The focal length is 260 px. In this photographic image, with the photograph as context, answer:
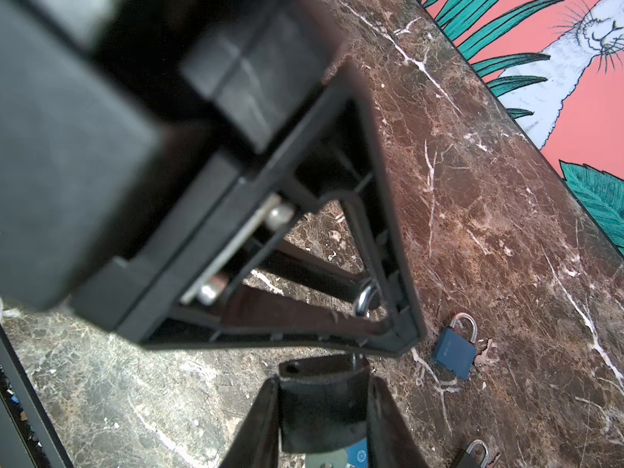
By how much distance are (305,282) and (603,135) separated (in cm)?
54.7

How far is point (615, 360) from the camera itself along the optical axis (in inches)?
13.92

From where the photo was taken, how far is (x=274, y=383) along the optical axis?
0.085 m

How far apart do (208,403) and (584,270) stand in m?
0.544

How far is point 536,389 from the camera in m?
0.325

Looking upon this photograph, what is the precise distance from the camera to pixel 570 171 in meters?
0.439

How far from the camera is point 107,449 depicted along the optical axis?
0.811ft

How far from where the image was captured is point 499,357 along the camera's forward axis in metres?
0.329

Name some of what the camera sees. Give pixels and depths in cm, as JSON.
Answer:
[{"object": "dark metal padlock", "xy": [321, 413], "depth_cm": 8.2}]

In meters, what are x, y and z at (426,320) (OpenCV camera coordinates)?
(0.146, 0.104, 0.326)

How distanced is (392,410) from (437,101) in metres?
0.467

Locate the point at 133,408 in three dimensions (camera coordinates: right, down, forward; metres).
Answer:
(-0.175, 0.161, 0.258)

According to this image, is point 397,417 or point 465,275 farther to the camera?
point 465,275

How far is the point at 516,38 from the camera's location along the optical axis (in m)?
0.418

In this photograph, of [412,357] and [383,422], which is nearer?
[383,422]

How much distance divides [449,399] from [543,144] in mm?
439

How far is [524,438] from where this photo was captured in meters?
0.307
